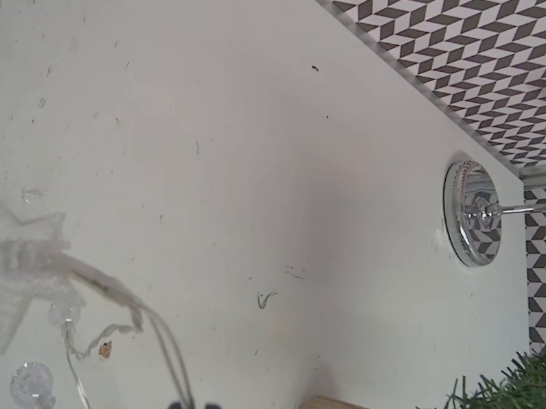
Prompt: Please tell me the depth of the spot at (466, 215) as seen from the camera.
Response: Roughly 0.774 meters from the viewpoint.

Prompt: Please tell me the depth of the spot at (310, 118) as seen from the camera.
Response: Roughly 0.543 meters from the viewpoint.

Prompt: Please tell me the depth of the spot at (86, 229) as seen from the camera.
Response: Roughly 0.316 meters from the viewpoint.

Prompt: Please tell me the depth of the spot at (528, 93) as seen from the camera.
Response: Roughly 0.725 meters from the viewpoint.

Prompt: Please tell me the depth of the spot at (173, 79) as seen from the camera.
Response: Roughly 0.391 meters from the viewpoint.

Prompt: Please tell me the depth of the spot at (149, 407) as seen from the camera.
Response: Roughly 0.082 meters from the viewpoint.

